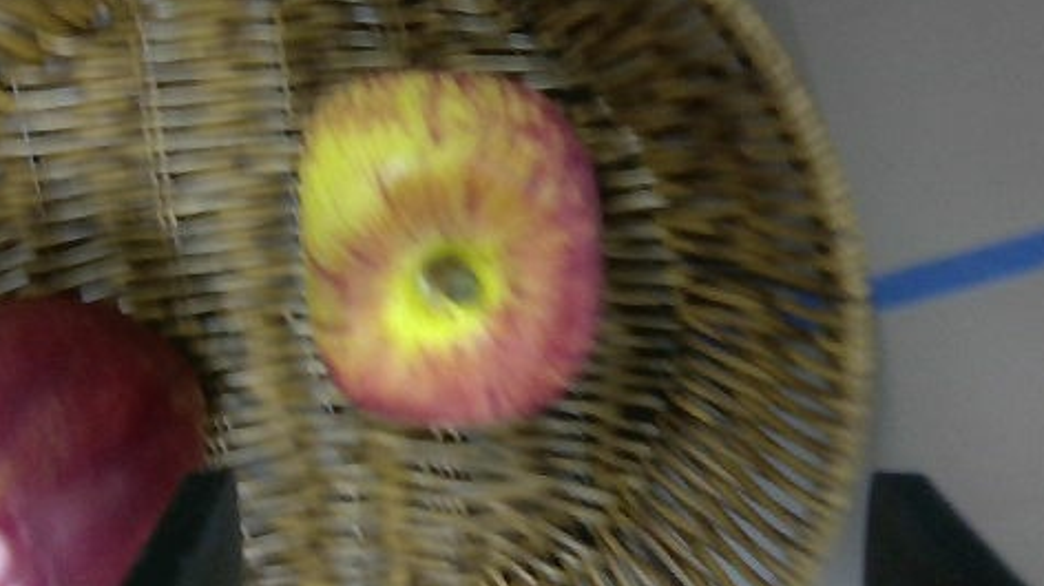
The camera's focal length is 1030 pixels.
Q: Say someone nudges the basket at <49, 85> straight away from the middle of the picture. Would it slide right or left?
A: Left.
Q: If you stood behind the camera looking the way it points, which hand would be on the side of the basket at <49, 85>: right or left?
A: Left.
